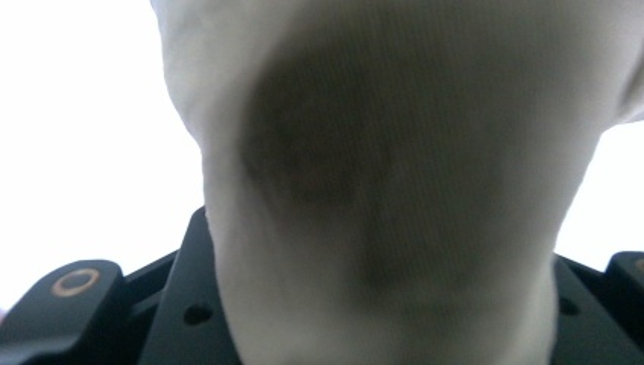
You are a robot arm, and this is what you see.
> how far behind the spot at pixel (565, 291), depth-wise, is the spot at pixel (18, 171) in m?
0.120
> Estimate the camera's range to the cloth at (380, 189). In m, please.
0.049
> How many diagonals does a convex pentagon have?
Five
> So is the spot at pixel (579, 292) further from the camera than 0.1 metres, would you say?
no
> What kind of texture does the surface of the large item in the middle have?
It has fine, faint ribbed lines like woven or knitted fabric.
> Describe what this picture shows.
A blurry, greyish-beige piece of fabric fills the middle of the view very close to the camera, with dark gripper parts at the lower left and right and a bright white background.
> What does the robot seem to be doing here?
Handling a piece of fabric
